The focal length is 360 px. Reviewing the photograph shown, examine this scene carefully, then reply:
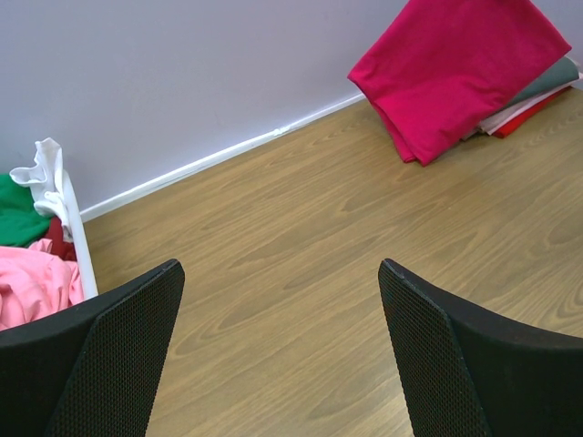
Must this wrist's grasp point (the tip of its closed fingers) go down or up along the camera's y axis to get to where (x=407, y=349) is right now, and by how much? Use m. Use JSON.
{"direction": "down", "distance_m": 0.022}

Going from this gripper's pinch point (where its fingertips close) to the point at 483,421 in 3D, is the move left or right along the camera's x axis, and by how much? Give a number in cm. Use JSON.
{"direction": "right", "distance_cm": 4.4}

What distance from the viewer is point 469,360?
0.073 m

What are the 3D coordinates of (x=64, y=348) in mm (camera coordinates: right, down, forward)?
(-48, 26, 74)

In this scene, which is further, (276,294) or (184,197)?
(184,197)

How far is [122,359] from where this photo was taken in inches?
3.87

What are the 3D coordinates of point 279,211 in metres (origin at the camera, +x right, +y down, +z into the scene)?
(-0.023, -0.018, 0.560)

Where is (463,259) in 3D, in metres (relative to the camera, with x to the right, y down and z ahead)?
(0.220, 0.048, 0.460)

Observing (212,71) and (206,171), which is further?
(206,171)

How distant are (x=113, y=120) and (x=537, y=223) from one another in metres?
0.645

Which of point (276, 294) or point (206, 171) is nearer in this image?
point (276, 294)

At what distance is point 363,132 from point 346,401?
476 mm

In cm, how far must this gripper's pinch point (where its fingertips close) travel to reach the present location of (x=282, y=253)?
35.7

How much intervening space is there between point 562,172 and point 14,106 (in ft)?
2.637

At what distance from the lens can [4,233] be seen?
445 mm

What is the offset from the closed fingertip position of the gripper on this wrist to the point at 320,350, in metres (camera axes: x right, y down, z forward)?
(0.036, 0.126, 0.256)

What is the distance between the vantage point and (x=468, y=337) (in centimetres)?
7.4

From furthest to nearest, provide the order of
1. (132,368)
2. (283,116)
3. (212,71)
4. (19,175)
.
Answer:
(283,116) > (212,71) > (19,175) > (132,368)

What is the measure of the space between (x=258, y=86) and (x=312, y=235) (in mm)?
308

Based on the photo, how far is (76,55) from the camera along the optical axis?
483mm

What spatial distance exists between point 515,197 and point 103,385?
1.890 feet

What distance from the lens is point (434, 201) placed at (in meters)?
0.535

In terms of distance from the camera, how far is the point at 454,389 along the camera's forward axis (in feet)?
0.266

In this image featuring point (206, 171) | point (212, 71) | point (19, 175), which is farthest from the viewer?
point (206, 171)

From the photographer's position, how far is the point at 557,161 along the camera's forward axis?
1.831 feet

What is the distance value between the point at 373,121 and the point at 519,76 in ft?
0.829

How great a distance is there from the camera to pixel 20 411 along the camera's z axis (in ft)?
0.210
